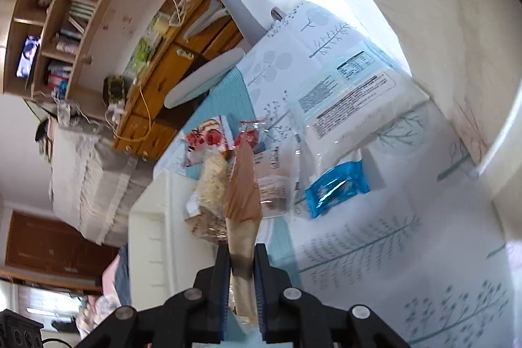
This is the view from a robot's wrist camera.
[INFO] width across the blue packet: 3.7cm
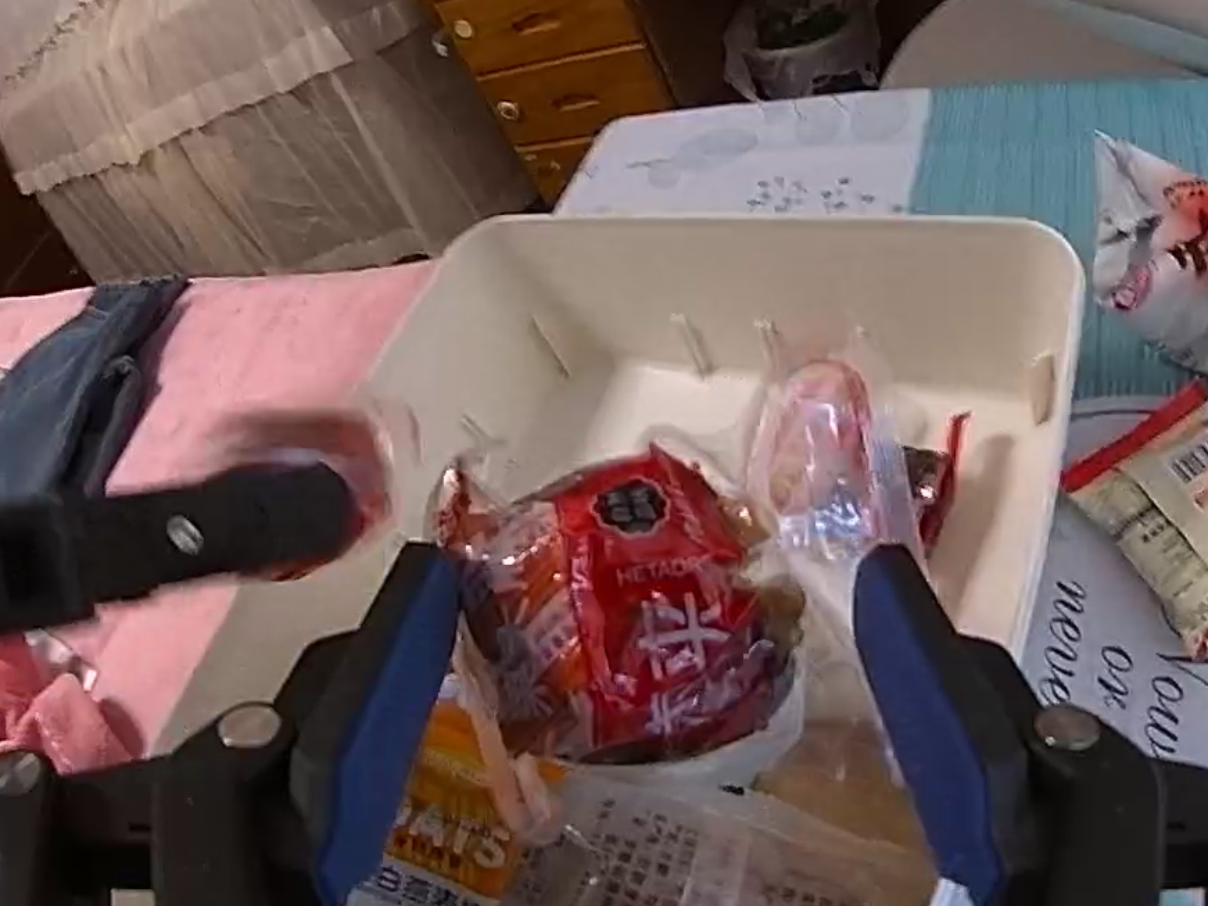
[INFO] width across the red-wrapped snack: 4.8cm
